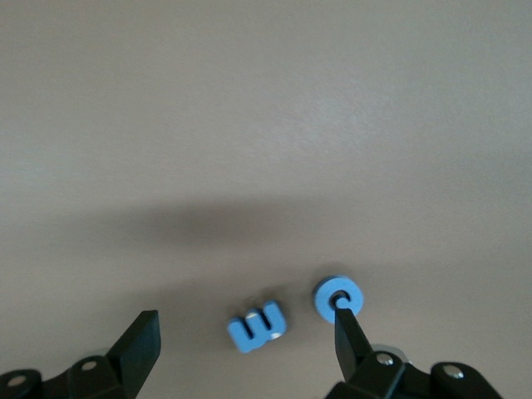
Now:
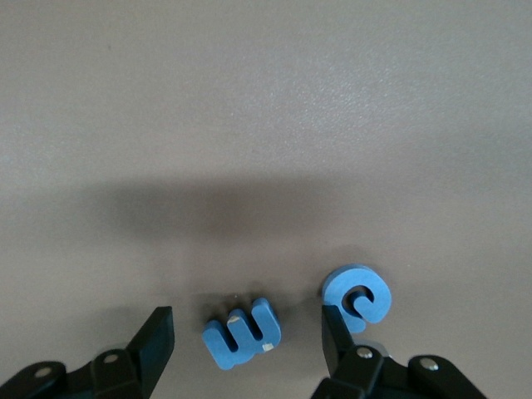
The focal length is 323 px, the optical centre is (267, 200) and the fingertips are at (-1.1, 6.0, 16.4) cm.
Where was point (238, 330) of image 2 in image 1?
[253, 323]
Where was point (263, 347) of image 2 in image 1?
[273, 336]
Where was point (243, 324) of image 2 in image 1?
[257, 318]
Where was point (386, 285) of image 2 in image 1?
[360, 290]
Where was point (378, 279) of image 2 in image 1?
[354, 286]
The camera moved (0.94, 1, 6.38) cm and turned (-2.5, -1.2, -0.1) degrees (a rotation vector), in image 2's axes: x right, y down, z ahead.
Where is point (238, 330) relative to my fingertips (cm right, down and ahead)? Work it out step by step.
Same point in image 1: (253, 323)
Lens distortion: small
Corrected for the turn = (253, 323) rotated by (2.5, 1.2, 0.1) degrees = (260, 307)
Parallax in y = 307 − 330 = -23 px
Pixels from centre = 307 − 200 = 107 px
Depth = (focal length × move down − pixels from centre × move ahead) / parallax = (323 × 1 − 107 × 6.38) / (-23) = (323 − 682.66) / (-23) = -359.66 / (-23) = 15.6 cm
Right of the camera = (x − centre x) × depth / focal length = (238 − 267) × 15.6 / 323 = -1.4 cm
Down from the camera = (y − centre y) × depth / focal length = (330 − 200) × 15.6 / 323 = 6.3 cm
Offset = (right, down, depth) − fingertips = (-1.4, 6.3, 15.6) − (-1.1, 6.0, 16.4) = (-0.3, 0.3, -0.8) cm
Would the fingertips close on that exact spot? yes
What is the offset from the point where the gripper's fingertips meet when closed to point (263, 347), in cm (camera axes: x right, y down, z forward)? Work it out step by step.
Same point in image 1: (273, 336)
Lens distortion: small
Corrected for the turn = (273, 336) rotated by (2.5, 1.2, 0.1) degrees = (279, 320)
Parallax in y = 320 − 347 = -27 px
Pixels from centre = 320 − 200 = 120 px
Depth = (focal length × move down − pixels from centre × move ahead) / parallax = (323 × 1 − 120 × 6.38) / (-27) = (323 − 765.6) / (-27) = -442.6 / (-27) = 16.4 cm
Right of the camera = (x − centre x) × depth / focal length = (263 − 267) × 16.4 / 323 = -0.2 cm
Down from the camera = (y − centre y) × depth / focal length = (347 − 200) × 16.4 / 323 = 7.5 cm
Offset = (right, down, depth) − fingertips = (-0.2, 7.5, 16.4) − (-1.1, 6.0, 16.4) = (0.9, 1.5, 0.0) cm
Would the fingertips close on that exact spot? maybe
